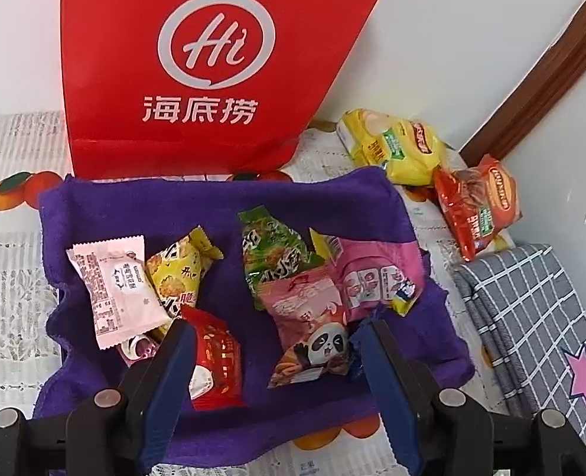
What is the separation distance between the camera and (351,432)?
0.265m

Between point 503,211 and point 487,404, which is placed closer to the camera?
point 487,404

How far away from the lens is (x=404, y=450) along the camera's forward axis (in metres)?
0.072

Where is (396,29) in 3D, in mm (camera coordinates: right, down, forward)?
(131, -258, 385)

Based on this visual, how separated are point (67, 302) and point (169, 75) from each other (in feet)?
0.571

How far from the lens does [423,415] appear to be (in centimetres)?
7.1

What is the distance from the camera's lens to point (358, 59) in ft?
1.361

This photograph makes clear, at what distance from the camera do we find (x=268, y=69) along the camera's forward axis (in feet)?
0.856

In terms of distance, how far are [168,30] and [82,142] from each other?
0.421 ft

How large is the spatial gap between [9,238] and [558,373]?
24.46 inches

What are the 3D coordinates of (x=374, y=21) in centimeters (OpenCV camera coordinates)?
(9.9, -25.5, 36.7)

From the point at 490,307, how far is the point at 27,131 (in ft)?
1.782

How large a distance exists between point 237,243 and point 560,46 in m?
0.631

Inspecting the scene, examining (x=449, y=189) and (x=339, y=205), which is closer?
(x=339, y=205)

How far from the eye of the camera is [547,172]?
1.820 ft

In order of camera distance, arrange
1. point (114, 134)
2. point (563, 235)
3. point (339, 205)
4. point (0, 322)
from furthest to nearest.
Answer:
point (563, 235), point (339, 205), point (114, 134), point (0, 322)

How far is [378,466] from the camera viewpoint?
10.00 inches

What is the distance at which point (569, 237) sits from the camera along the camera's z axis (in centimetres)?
52.2

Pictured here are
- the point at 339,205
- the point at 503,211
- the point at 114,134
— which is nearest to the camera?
the point at 114,134

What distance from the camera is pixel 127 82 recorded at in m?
0.229

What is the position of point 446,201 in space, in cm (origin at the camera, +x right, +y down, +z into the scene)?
(19.9, -4.7, 44.0)

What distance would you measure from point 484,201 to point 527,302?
0.490ft

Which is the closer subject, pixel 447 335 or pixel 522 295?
pixel 447 335
